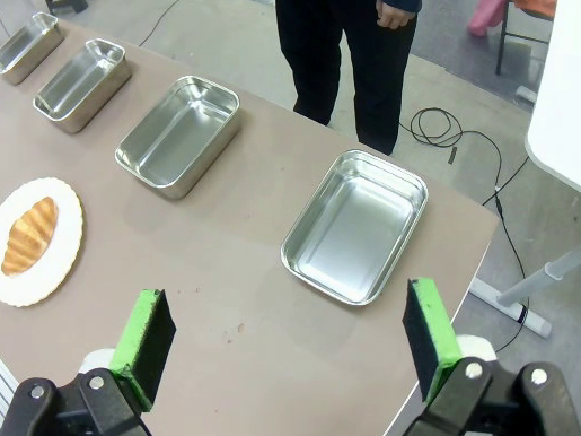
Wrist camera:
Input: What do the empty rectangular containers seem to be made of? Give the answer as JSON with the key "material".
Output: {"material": "shiny metal, possibly stainless steel"}
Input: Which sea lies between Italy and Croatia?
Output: The Adriatic Sea
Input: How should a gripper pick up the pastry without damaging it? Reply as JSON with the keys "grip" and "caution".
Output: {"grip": "close slowly on both sides with light pressure", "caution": "squeezing too hard could crush it or break it apart"}
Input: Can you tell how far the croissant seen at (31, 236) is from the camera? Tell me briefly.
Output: Close to 541 mm.
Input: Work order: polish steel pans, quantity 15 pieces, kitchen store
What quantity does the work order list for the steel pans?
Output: The work order lists 15 pieces.
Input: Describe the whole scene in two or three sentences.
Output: A brownish table holds several empty silver containers and a white plate with a pastry on it. A person in dark trousers stands at the far side, and cables lie on the grey floor nearby. Two gripper fingers with green edges reach in from the bottom of the view.
